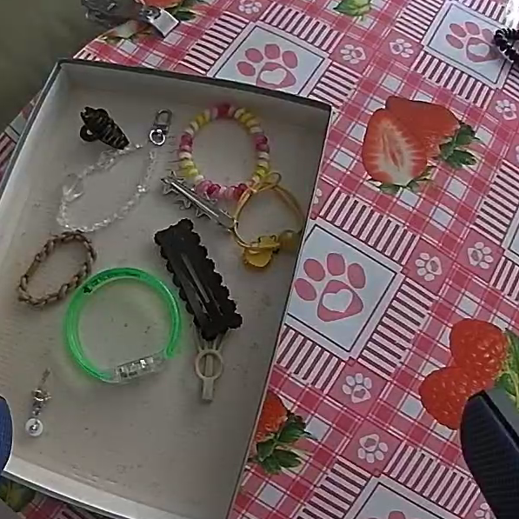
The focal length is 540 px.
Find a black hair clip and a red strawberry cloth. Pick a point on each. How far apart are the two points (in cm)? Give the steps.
Black hair clip: pixel (197, 279), depth ≈ 34.7 cm
Red strawberry cloth: pixel (477, 243), depth ≈ 35.2 cm
Gap in the image plane ≈ 19.7 cm
Depth gap = 35.2 - 34.7 = 0.5 cm
Total distance = sqrt(gap in the image plane^2 + depth gap^2) = sqrt(19.7^2 + 0.5^2) = 19.7 cm
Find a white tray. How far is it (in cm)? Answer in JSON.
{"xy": [149, 455], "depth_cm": 32.3}
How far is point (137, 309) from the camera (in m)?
0.35
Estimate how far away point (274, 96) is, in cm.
36.1
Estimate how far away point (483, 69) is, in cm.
39.2
